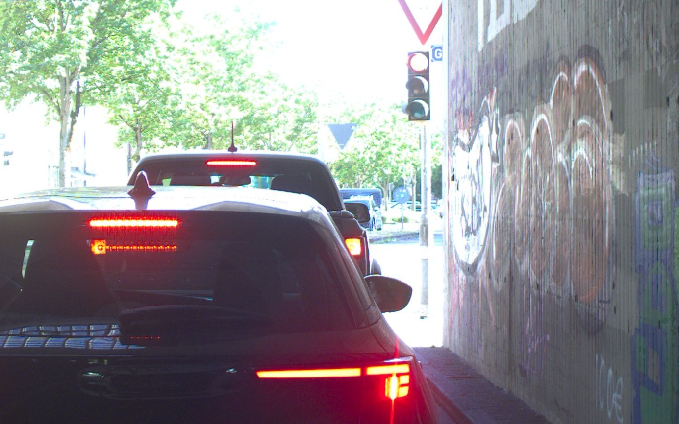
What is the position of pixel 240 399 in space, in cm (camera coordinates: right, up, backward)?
(-25, -48, -428)

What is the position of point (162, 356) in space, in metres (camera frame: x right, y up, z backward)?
(-0.46, -0.38, -4.37)

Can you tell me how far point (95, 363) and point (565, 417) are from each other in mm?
6488

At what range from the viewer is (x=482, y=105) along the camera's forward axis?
47.0 feet

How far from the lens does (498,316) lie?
43.4 feet

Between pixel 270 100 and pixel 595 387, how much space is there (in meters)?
69.6

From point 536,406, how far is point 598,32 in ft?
10.2

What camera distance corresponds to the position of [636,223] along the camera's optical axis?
839cm

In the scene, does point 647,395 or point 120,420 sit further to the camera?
point 647,395

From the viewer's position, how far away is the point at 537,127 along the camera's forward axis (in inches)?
451

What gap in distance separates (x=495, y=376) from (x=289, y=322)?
8.86m

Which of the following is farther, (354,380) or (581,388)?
(581,388)

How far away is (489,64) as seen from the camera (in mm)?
13771

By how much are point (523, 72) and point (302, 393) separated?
786 centimetres

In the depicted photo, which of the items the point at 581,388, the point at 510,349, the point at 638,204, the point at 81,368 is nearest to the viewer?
the point at 81,368

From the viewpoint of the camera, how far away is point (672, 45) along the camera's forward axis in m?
7.68

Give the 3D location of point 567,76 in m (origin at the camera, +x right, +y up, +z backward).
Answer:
(1.39, 0.82, -10.32)

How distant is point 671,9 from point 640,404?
1980 mm

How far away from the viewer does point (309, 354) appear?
4465mm

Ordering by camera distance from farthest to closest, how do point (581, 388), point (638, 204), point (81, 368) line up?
1. point (581, 388)
2. point (638, 204)
3. point (81, 368)

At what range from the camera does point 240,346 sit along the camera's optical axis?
437cm

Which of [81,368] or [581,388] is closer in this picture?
[81,368]

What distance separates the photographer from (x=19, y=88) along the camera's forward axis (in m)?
59.8
